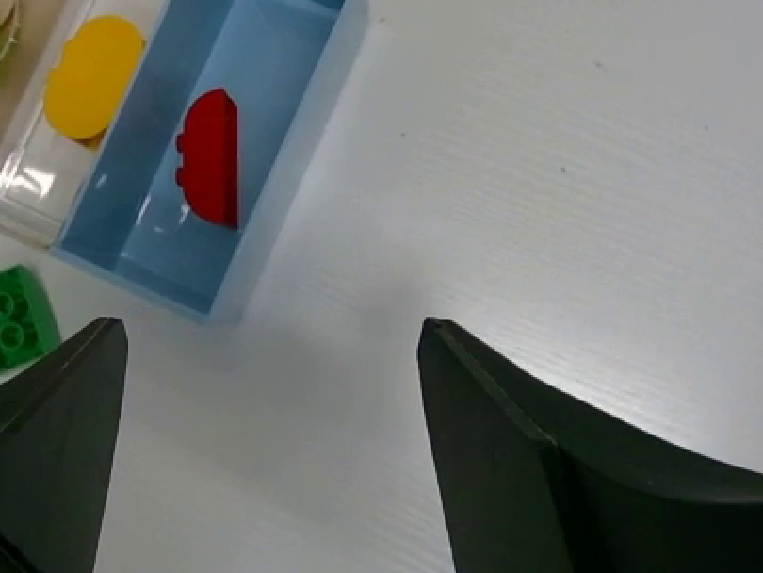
- In the camera image, with column numbers increasing rightward, does the green brick located at (10, 304) have a larger or smaller column number than the gripper?
= smaller
- Would panning the wrist camera slightly right bring the green brick located at (10, 304) nearer the image centre?
= no
